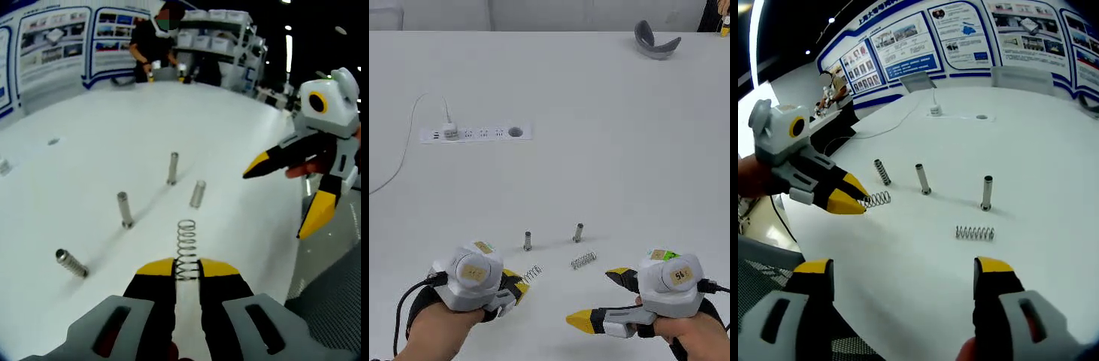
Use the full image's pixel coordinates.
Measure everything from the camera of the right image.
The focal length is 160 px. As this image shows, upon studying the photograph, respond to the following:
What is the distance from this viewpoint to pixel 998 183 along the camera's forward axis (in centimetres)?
25.0

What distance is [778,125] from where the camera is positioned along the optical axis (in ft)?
0.355

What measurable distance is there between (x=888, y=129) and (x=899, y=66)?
2347mm

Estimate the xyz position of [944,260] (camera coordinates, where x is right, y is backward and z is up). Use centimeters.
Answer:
(3.4, -17.8, -9.9)

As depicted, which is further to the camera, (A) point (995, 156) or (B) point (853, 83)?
(B) point (853, 83)

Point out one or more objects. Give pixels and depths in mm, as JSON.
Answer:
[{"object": "loose spring", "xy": [975, 234], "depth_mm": 192}]

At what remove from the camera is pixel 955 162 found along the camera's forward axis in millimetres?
321

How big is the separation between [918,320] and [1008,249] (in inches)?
5.39

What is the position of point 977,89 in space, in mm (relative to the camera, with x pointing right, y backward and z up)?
(368, -800, 547)

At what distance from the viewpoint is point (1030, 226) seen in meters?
0.175

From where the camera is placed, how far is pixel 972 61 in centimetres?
155.9

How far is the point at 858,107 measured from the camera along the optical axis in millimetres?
3392

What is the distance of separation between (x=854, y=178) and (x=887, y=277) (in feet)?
0.461

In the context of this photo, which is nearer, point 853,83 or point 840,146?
point 840,146

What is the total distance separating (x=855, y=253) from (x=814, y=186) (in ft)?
0.407

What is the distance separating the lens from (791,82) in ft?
8.351

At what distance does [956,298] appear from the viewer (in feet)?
0.449

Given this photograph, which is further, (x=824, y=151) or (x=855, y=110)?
(x=855, y=110)
